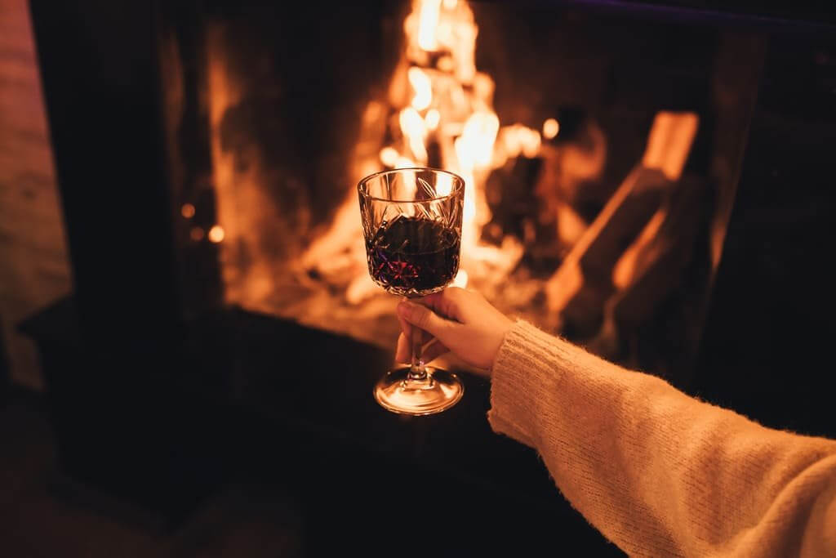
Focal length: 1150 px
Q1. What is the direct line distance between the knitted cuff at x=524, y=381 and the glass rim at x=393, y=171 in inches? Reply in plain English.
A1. Estimated: 8 inches.

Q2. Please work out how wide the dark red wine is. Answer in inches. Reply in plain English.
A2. Close to 3 inches.

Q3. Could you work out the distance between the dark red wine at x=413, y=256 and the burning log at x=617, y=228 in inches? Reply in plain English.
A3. The distance is about 19 inches.

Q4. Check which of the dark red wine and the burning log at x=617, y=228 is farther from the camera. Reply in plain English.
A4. I think the burning log.

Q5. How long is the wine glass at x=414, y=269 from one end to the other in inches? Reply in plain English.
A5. It measures roughly 8 inches.

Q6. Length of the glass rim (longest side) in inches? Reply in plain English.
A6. I'd say 3 inches.

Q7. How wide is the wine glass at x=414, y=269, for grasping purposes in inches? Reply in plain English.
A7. I'd estimate 3 inches.

